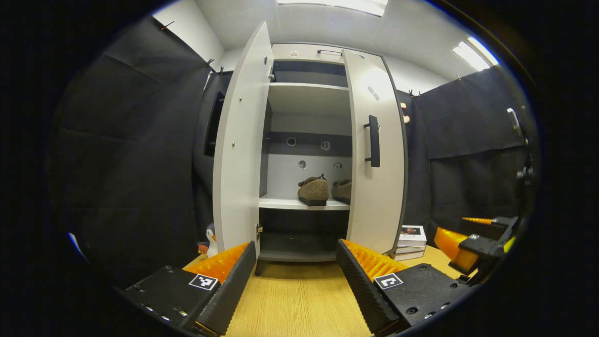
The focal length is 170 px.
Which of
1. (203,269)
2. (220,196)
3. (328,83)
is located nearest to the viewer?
(203,269)

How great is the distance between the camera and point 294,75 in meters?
0.651

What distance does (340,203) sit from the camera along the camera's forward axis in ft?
1.620

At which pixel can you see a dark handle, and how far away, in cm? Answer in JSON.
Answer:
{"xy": [373, 141], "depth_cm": 36.9}

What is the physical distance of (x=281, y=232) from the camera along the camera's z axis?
0.682 m

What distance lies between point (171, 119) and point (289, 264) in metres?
1.061

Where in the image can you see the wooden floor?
[296,302]

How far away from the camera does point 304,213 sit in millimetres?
756

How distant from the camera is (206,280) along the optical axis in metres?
0.060

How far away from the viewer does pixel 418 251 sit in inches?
19.34

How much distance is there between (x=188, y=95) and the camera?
0.804m

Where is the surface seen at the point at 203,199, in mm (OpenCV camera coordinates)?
(-655, 240, 954)

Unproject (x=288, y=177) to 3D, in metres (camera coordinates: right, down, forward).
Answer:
(-0.050, 0.048, 0.757)

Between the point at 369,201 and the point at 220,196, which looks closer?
the point at 220,196

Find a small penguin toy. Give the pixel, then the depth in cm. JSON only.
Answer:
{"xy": [210, 241], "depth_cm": 51.9}

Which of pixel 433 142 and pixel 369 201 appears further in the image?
pixel 433 142

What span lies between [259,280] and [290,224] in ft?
1.178

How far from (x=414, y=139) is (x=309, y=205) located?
109.6 centimetres

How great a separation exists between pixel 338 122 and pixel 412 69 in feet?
5.041

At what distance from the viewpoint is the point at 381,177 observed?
0.396m
